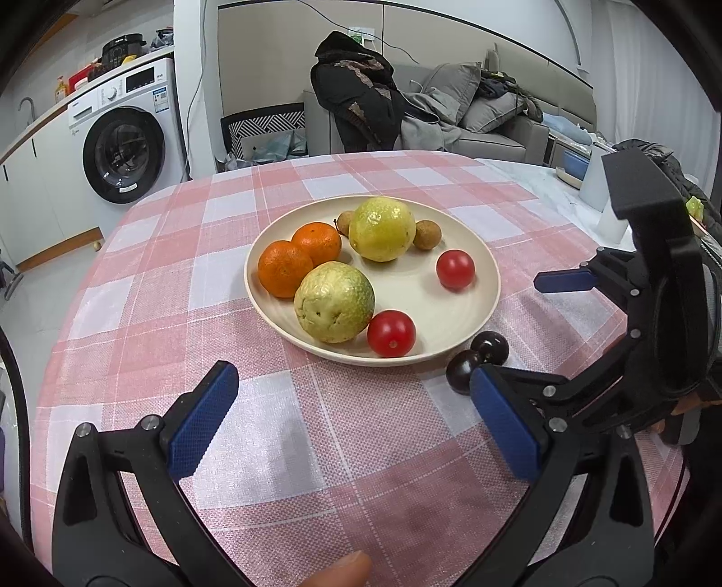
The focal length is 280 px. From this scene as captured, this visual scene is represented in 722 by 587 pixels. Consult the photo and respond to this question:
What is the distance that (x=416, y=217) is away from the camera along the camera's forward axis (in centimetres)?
30.6

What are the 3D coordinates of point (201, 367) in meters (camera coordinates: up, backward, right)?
(-0.063, -0.178, -0.113)

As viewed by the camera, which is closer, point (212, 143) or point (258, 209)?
point (258, 209)

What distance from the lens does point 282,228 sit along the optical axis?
0.274m

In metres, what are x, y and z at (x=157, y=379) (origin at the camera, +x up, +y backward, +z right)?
(-0.073, -0.165, -0.151)

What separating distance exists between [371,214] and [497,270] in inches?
4.69

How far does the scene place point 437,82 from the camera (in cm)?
134.9

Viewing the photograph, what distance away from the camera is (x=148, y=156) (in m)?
1.001

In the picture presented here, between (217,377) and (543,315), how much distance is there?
0.877 feet

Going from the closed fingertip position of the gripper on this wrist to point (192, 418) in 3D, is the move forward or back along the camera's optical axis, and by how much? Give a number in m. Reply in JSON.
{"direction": "back", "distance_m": 0.059}

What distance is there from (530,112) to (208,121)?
6.397 feet

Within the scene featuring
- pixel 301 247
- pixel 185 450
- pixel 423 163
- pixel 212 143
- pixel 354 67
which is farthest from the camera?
pixel 212 143

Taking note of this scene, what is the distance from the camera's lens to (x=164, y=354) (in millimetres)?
182

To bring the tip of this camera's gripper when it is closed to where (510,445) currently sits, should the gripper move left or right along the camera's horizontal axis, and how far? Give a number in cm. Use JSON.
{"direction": "right", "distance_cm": 5.2}

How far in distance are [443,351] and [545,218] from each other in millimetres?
377

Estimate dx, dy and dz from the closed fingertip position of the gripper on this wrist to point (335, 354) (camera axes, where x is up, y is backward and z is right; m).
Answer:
(-0.007, -0.030, -0.011)

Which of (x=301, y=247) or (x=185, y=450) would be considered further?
(x=301, y=247)

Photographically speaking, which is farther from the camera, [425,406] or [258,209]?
[258,209]

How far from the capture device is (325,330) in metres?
0.170

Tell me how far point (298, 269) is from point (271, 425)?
11.5cm

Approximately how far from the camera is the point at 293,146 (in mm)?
1748

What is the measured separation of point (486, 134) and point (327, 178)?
1.532m

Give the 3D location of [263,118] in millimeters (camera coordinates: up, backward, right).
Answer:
(1130, -1583, -621)

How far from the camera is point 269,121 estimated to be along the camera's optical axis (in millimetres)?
1609

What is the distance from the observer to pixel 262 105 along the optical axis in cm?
152.8

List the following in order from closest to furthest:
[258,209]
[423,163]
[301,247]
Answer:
[301,247] → [258,209] → [423,163]

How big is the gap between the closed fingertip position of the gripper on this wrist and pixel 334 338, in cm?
4.7
